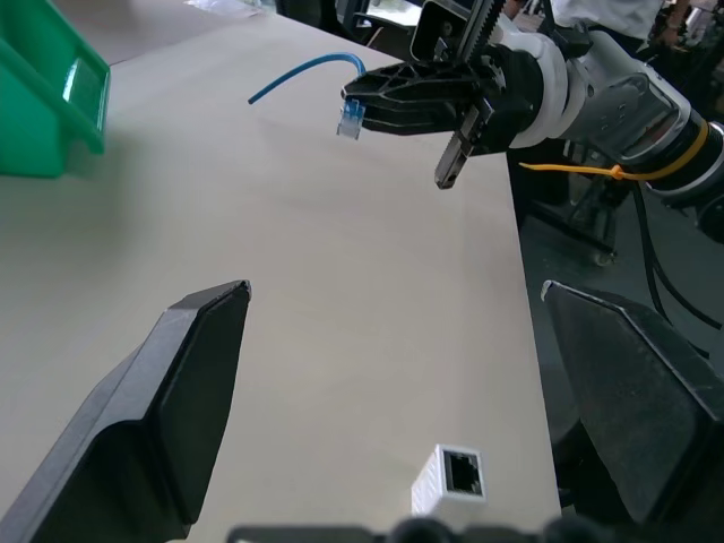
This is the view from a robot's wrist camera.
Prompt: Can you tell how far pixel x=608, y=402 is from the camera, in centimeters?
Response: 8

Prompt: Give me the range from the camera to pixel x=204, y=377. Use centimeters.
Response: 8

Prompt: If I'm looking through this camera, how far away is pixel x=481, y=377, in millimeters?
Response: 239

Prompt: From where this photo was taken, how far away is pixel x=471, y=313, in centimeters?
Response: 28

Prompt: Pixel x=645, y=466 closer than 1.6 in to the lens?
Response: no

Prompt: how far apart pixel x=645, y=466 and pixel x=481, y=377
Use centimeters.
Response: 17

